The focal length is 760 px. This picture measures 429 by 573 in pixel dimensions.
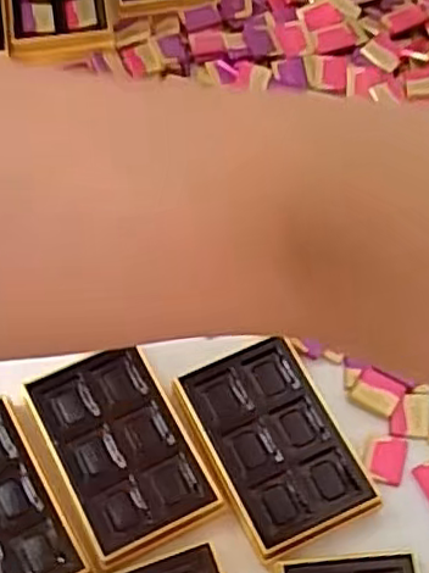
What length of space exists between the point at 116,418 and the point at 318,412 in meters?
0.16

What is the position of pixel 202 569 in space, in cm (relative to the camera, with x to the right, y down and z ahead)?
(-0.9, 21.0, 54.0)

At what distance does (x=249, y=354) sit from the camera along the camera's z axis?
0.64 metres

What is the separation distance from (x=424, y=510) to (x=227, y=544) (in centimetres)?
16.3

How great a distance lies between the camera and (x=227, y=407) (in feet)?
2.01

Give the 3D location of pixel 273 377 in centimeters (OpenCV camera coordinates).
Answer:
(4.9, 7.6, 62.7)

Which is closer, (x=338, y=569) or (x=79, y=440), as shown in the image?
(x=338, y=569)

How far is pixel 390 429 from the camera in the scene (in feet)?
2.04

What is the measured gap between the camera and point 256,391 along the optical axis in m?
0.62

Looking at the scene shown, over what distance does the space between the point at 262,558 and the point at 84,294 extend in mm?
414

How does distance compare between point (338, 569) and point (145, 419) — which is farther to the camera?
point (145, 419)

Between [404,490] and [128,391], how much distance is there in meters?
0.24

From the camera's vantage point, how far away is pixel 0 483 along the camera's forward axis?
1.901ft

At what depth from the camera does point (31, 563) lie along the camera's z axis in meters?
0.55

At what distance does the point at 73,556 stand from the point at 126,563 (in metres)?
0.04

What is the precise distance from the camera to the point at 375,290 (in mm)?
197

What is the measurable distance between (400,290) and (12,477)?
46.1 centimetres

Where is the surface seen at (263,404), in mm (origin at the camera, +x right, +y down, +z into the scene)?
(40, 96, 612)

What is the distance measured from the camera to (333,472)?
58.0 centimetres

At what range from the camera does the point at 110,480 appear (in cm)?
58.2
